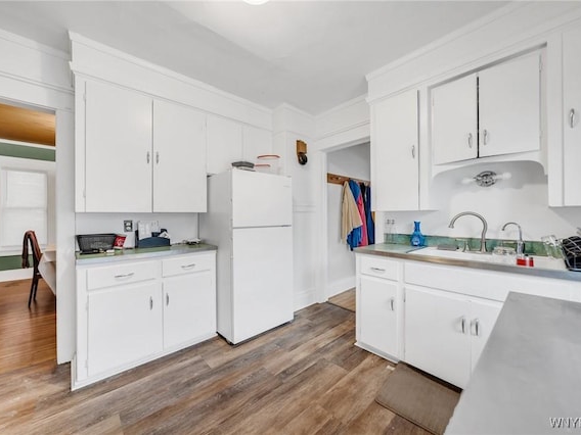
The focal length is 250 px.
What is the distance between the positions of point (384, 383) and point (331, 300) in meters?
1.69

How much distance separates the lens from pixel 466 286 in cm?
166

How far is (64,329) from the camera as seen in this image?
2.00m

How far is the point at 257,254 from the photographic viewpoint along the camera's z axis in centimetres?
246

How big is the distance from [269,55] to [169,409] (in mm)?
2753

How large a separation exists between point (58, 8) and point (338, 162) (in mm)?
3220

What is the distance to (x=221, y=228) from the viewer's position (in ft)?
7.93

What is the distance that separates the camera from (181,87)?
2.40 m

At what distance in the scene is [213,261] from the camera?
243 cm

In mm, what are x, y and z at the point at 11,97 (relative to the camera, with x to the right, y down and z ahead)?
(-2115, -911, 1806)

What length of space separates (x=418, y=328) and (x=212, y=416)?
1528 mm

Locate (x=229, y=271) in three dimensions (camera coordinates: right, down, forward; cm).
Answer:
(-58, 51, 231)

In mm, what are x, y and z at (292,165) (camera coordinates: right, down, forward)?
(14, -653, 3123)

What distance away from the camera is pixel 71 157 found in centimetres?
201

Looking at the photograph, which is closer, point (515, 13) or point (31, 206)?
point (515, 13)

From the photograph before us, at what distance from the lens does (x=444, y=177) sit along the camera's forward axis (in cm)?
226

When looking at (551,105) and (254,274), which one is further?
(254,274)

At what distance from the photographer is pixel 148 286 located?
2017 millimetres

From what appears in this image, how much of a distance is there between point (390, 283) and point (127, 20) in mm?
2773

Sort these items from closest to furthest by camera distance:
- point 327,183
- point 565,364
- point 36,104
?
point 565,364
point 36,104
point 327,183

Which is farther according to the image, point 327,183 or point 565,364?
point 327,183

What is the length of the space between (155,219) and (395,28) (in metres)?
2.68

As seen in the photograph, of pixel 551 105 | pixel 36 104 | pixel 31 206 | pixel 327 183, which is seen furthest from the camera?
pixel 31 206
